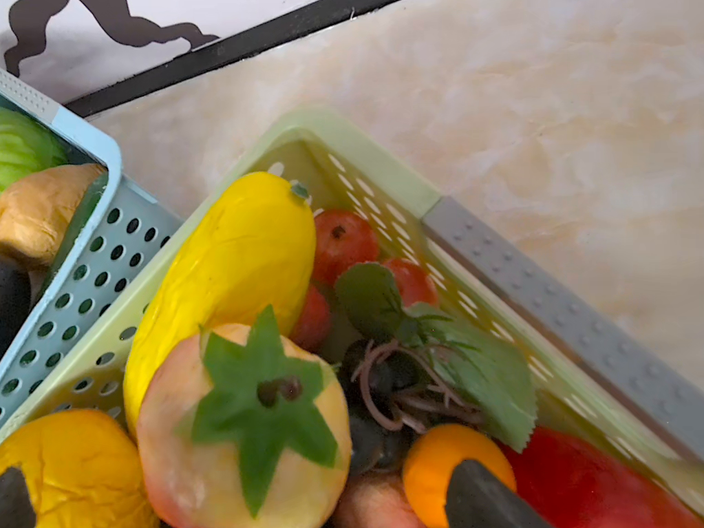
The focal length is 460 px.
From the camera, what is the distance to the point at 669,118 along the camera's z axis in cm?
22.2

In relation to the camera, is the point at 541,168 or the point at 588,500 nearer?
the point at 588,500

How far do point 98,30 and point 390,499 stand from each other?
13.20 inches

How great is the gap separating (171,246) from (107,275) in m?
0.069

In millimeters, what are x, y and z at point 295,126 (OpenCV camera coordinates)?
(-22, -48, 168)

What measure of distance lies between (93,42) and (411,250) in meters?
0.290

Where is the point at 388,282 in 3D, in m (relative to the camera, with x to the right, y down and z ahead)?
(0.010, 0.005, 0.166)

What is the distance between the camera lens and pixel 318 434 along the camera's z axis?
0.117 m

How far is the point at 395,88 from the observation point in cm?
25.6

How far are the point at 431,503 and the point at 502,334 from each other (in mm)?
54

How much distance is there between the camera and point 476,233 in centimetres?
14.3

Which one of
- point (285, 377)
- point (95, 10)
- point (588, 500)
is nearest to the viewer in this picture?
point (285, 377)

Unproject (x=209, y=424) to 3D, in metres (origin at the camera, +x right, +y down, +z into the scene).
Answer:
(-0.034, 0.035, 0.107)

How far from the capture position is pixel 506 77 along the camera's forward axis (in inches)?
9.55

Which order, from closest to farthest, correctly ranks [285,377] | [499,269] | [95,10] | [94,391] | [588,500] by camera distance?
[285,377] → [499,269] → [588,500] → [94,391] → [95,10]

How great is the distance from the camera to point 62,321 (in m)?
0.198

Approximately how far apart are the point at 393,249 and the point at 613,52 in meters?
0.129

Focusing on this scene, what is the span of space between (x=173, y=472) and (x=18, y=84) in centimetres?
23.2

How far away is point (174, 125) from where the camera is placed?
29.2 centimetres

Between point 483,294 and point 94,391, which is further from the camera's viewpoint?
point 94,391

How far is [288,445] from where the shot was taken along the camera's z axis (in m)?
0.113

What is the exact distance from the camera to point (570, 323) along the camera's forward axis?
0.133m
